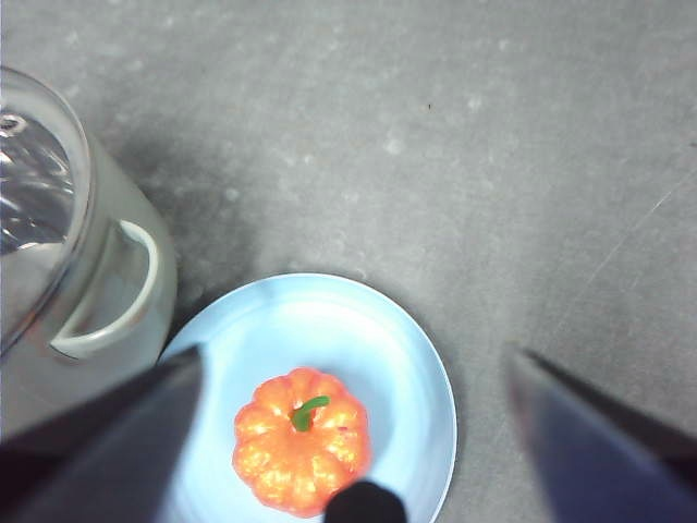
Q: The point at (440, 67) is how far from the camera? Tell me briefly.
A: Close to 47.1 cm.
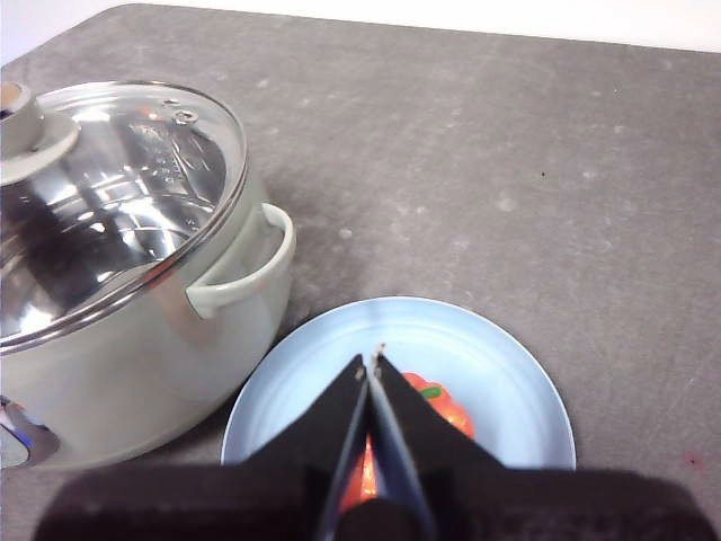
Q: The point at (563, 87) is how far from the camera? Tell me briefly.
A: Close to 57.2 cm.
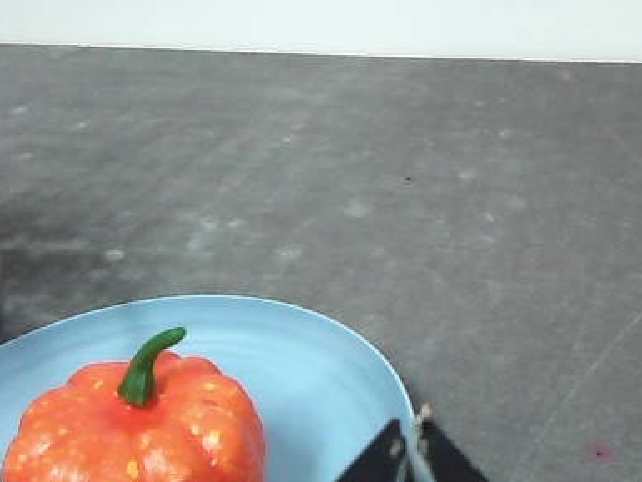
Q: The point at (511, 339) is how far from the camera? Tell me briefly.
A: Close to 34.6 cm.
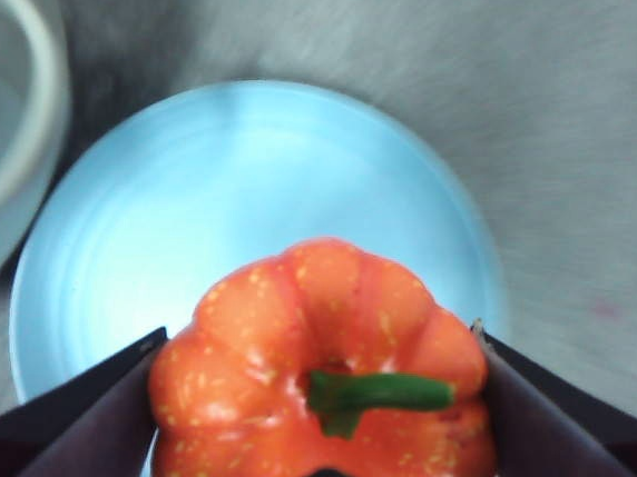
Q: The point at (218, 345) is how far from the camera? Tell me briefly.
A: Close to 9.8 cm.
